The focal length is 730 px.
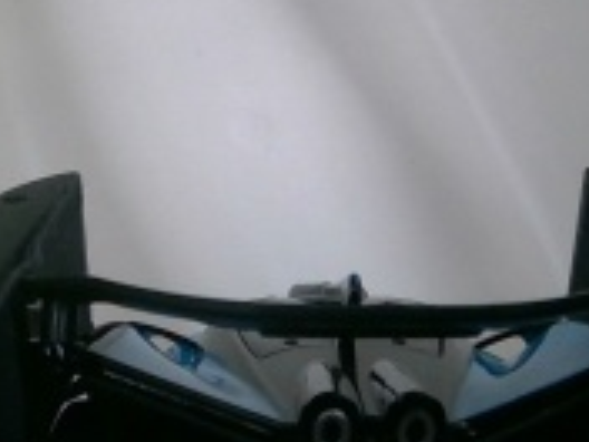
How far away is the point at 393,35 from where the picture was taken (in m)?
0.260

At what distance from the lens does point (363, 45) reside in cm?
25.8

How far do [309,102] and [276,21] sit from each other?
3.4cm

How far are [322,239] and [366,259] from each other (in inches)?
0.59

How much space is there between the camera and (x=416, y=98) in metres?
0.254

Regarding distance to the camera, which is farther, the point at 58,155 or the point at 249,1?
the point at 249,1

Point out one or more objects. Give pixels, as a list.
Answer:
- black toy car (359, 406)

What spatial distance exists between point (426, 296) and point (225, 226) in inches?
2.61

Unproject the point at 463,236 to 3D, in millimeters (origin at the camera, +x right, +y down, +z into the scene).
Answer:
(54, 5, 239)

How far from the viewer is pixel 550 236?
0.242m

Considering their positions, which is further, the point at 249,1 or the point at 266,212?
the point at 249,1

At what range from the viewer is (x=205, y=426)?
0.072 metres

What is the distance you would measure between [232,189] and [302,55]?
5.7 cm

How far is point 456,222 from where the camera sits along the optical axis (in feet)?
0.788

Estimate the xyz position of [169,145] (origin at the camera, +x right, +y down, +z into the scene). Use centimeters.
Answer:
(-4.1, -2.5, 23.8)

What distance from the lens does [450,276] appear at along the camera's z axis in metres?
0.234

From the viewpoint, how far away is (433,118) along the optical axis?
9.92 inches
